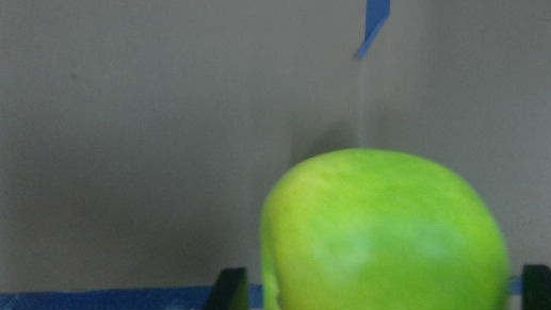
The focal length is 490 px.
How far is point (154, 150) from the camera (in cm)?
19.1
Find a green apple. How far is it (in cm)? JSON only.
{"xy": [387, 261], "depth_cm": 15.9}
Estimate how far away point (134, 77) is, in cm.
18.7
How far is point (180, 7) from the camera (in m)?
0.19
